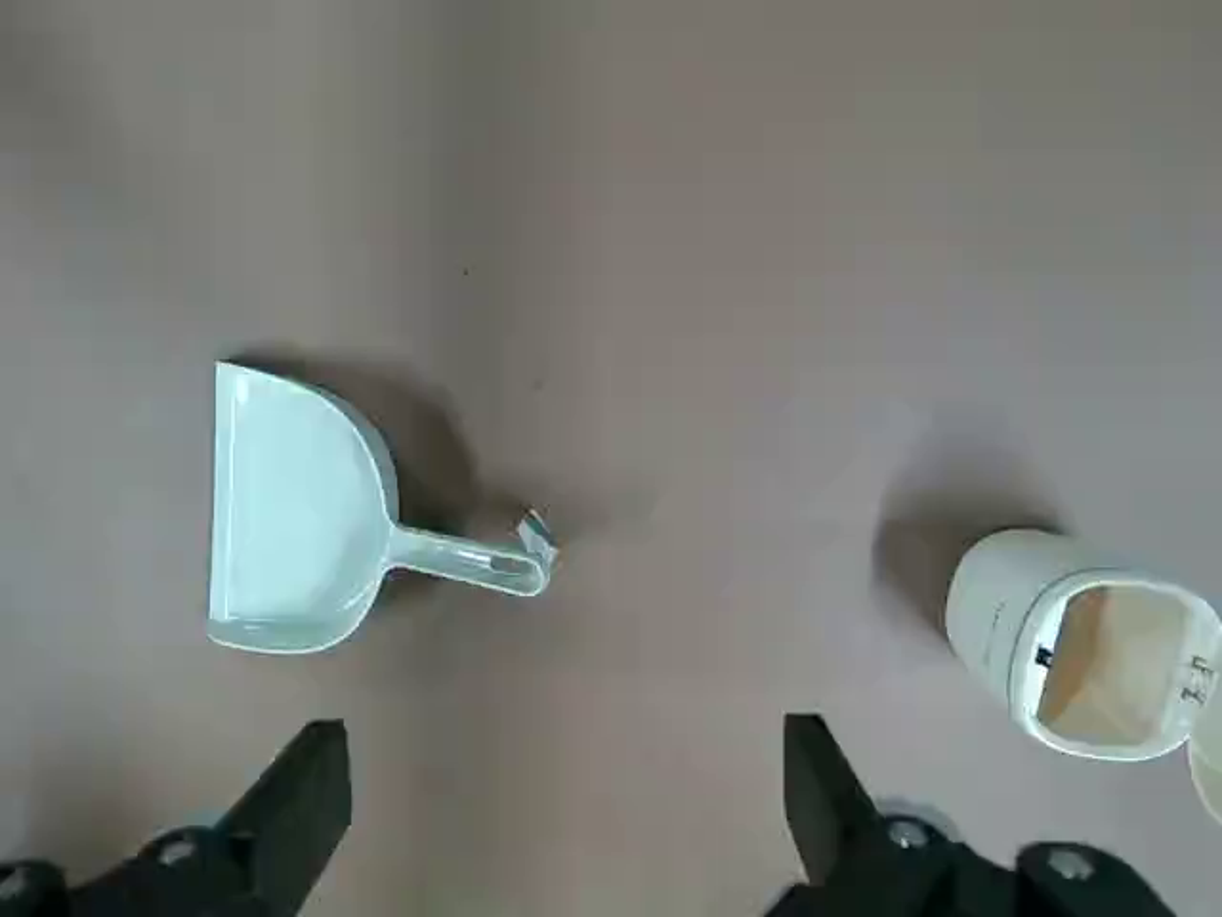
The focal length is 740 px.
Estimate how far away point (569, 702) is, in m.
0.634
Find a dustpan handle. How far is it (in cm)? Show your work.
Location: (499, 568)
Edge pixels: (388, 554), (554, 554)
Size in pixels = 554 - 388 = 166 px
Actual size ~ 12.8 cm
Distance = focal length * actual size / size in pixels = 740 * 12.8 / 166 = 57.1 cm
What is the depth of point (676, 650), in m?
0.624
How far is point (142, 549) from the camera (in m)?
0.615
